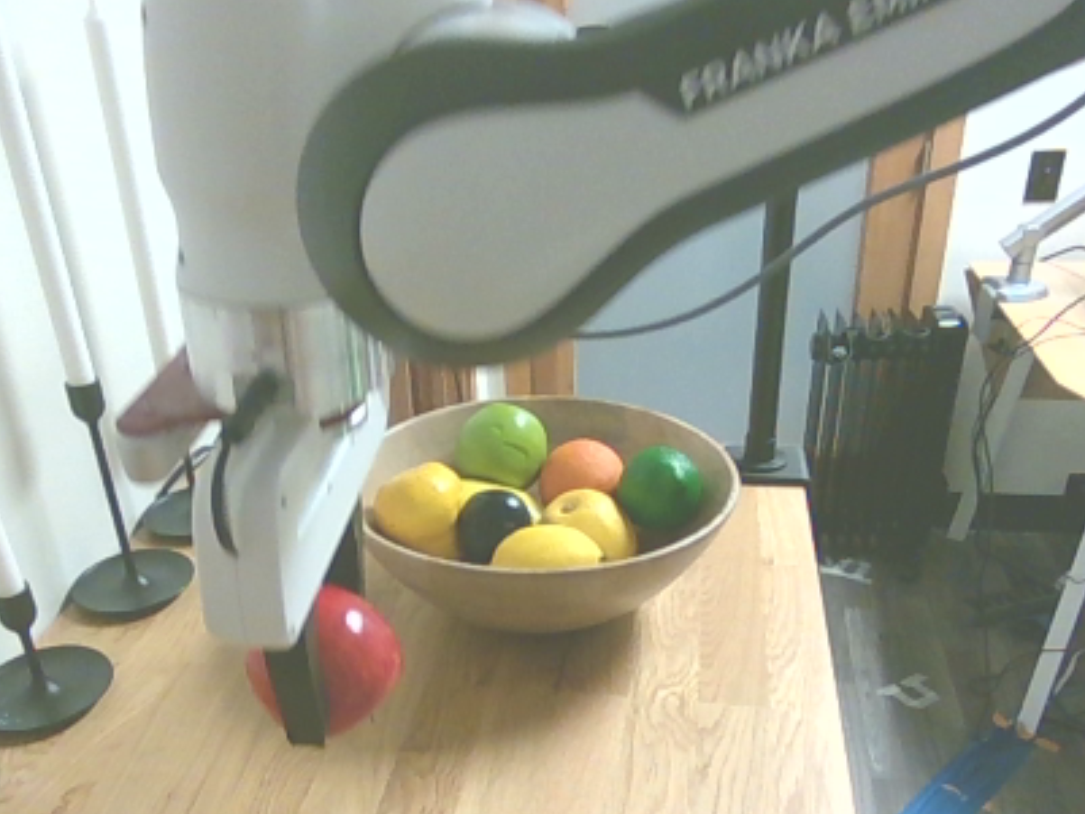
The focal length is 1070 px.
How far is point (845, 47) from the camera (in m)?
0.286
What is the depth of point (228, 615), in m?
0.419
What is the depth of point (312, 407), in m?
0.434
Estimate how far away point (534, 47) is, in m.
0.291
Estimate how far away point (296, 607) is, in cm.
43.1
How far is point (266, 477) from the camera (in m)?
0.400
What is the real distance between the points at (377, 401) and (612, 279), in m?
0.255
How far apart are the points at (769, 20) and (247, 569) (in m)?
0.254
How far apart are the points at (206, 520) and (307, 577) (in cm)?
5.7
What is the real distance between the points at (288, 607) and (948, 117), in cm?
27.8
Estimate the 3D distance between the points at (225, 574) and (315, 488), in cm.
6.4
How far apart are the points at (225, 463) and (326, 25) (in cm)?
15.6
